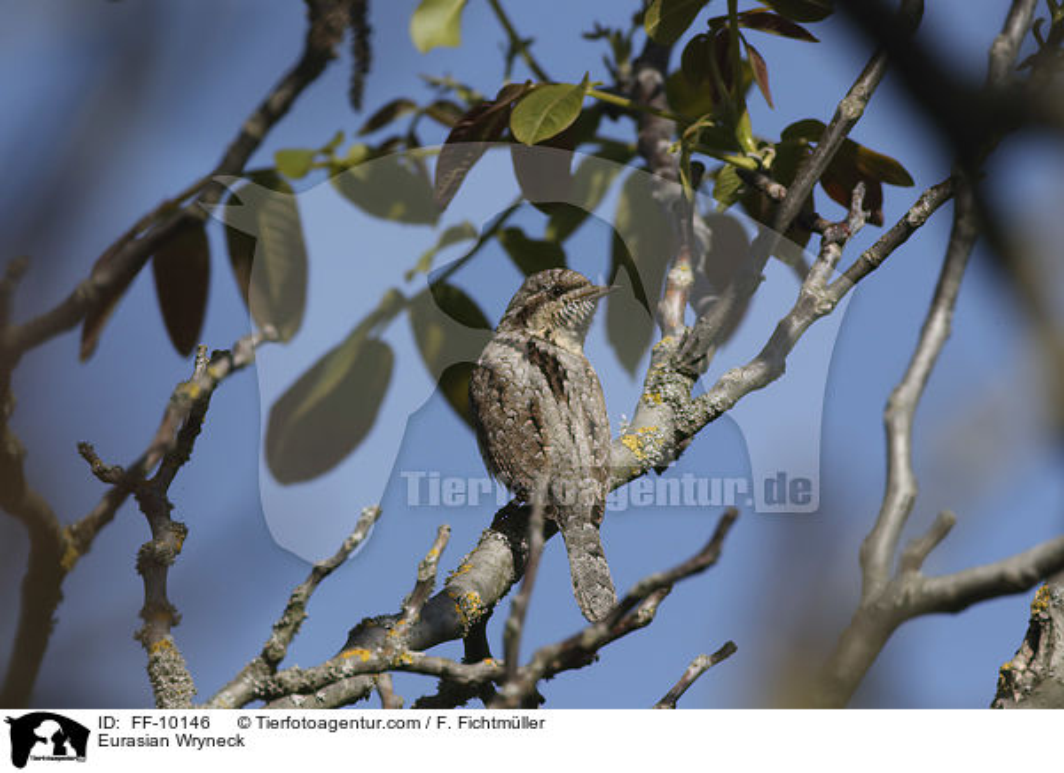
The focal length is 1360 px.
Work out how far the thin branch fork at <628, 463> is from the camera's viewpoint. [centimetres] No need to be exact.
About 76 centimetres from the camera.

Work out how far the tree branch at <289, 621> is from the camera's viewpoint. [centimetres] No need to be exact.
About 59 centimetres from the camera.

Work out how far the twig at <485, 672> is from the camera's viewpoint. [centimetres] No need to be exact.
About 57 centimetres from the camera.

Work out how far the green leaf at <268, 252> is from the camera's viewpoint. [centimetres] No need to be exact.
About 66 centimetres from the camera.

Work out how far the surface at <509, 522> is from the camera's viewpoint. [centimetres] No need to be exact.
About 78 centimetres from the camera.

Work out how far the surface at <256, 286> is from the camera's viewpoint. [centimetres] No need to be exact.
About 66 centimetres from the camera.

